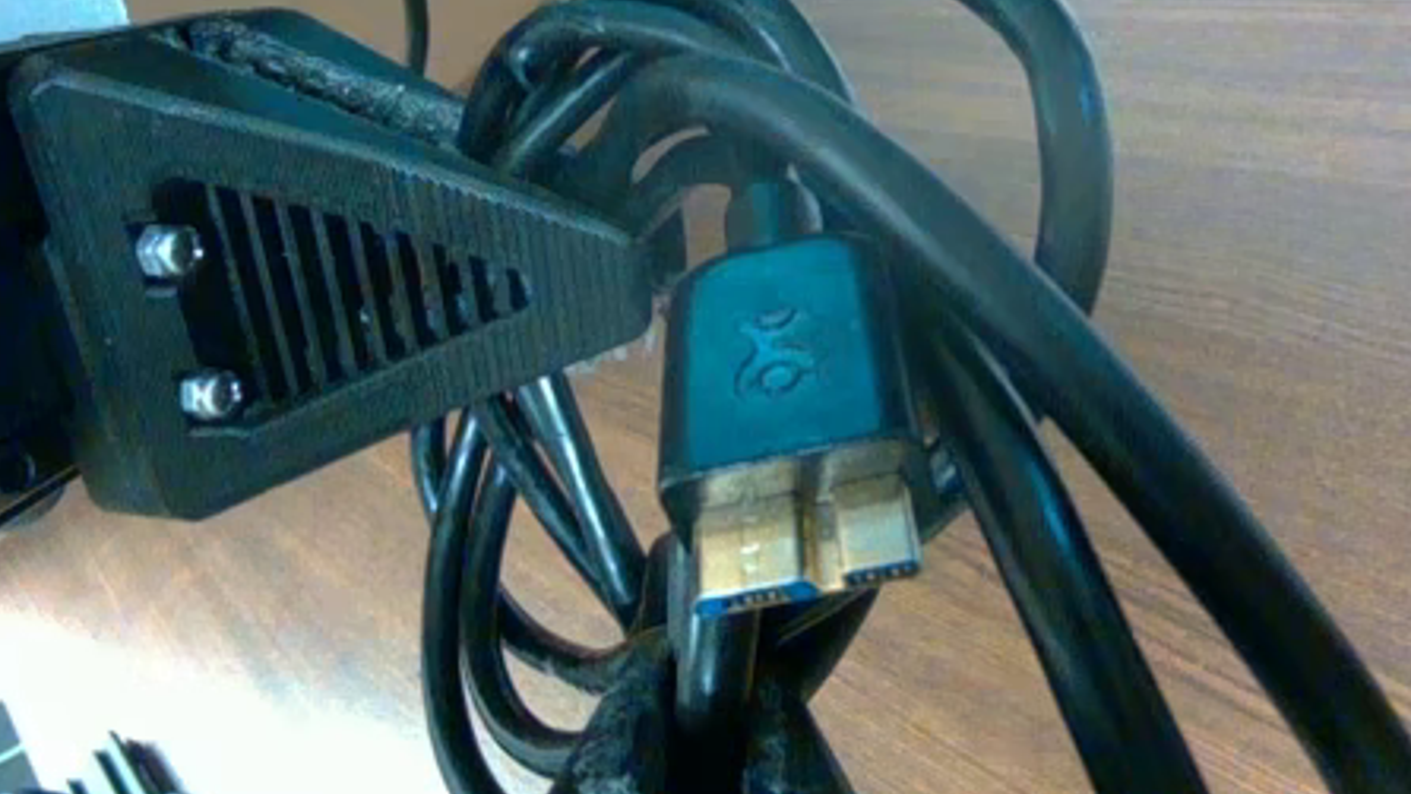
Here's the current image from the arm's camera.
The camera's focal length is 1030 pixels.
The plug seen at 786,431: how wide?
1.9 cm
Please tell me how long the plug seen at 786,431 is.
2.9 cm
I want to know how far the plug seen at 786,431 is from the camera.
7.9 cm
